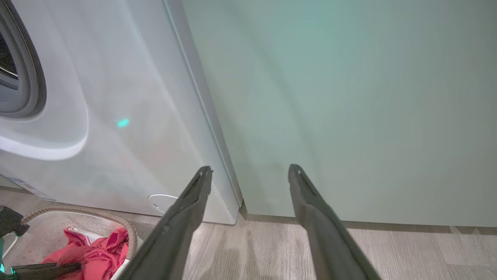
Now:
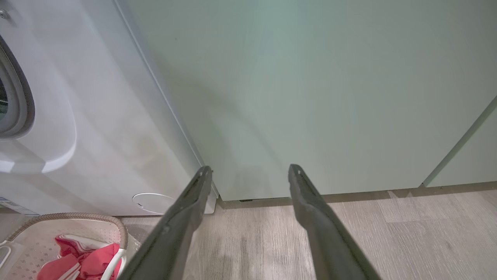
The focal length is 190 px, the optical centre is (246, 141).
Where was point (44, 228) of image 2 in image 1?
[55, 218]
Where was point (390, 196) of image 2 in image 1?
[451, 230]
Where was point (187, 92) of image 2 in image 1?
[226, 75]
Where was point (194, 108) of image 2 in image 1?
[231, 98]
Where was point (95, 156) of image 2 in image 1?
[109, 148]
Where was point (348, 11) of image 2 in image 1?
out of view
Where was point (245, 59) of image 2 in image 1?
[319, 27]
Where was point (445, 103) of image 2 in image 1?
out of view
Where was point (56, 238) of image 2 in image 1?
[66, 230]
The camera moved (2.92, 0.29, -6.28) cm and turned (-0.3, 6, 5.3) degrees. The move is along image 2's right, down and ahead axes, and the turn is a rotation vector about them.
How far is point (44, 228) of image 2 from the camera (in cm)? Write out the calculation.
In image 1: (55, 218)
Lens distortion: too large to triangulate
Depth by eye ~ 39.0 cm
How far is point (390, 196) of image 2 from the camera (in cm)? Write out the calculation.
In image 1: (451, 230)
Lens distortion: too large to triangulate
Depth by eye ~ 46.3 cm
